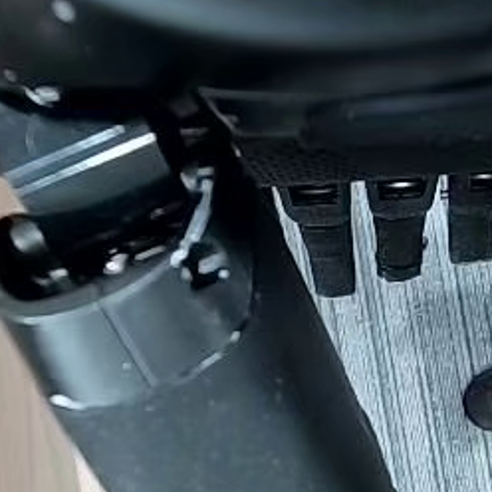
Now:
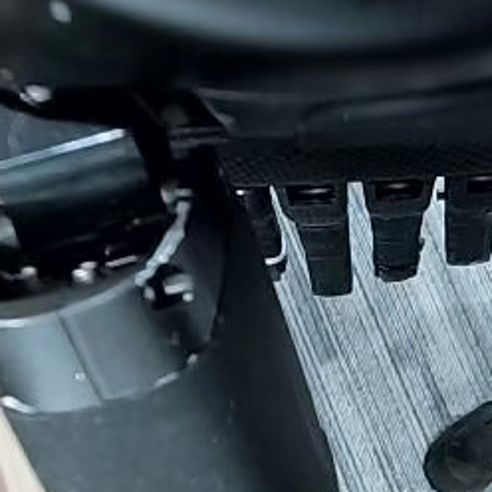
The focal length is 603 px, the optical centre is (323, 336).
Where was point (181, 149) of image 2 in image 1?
on the gripper
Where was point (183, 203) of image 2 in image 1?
on the gripper
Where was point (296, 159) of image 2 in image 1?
on the gripper
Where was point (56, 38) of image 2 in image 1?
on the gripper
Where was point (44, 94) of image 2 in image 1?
on the gripper
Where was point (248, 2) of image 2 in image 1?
on the gripper
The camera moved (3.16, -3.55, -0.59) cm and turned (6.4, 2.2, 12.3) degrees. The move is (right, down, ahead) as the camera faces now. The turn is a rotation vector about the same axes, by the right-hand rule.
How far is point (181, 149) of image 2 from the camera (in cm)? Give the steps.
Same point in image 1: it moves with the camera, so can't triangulate
Depth ≈ 6.0 cm
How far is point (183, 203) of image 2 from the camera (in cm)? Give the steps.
Same point in image 1: it moves with the camera, so can't triangulate
Depth ≈ 5.7 cm
